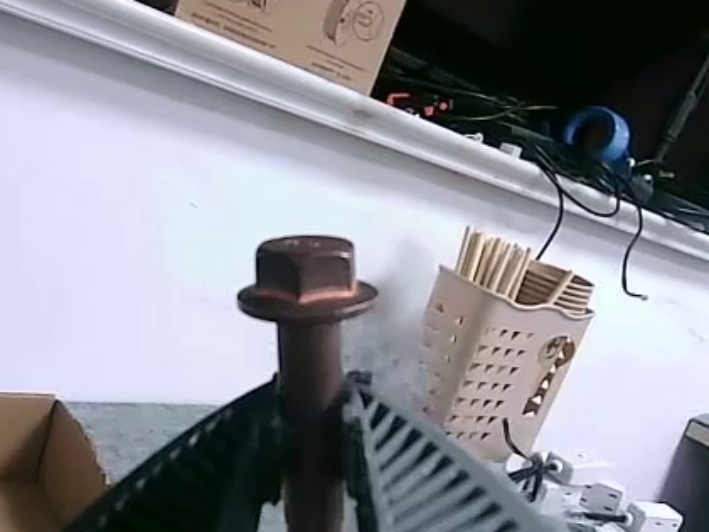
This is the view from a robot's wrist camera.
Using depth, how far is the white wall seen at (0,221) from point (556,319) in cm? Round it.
~46 cm
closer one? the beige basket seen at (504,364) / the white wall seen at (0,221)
the white wall
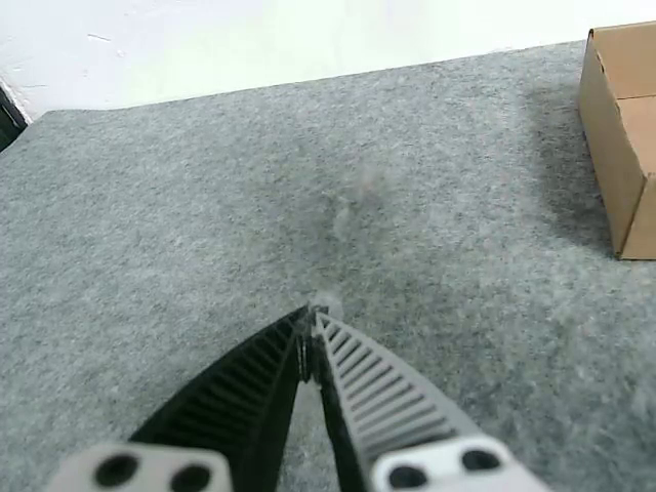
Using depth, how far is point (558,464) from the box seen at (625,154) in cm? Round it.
~14 cm
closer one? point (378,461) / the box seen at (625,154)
point (378,461)
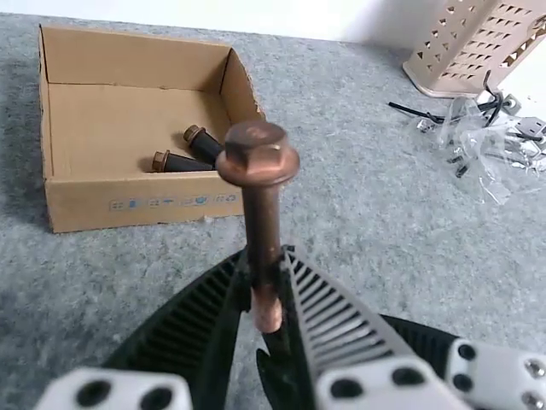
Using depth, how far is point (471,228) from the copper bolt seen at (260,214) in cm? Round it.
~34 cm
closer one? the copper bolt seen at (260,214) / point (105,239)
the copper bolt seen at (260,214)
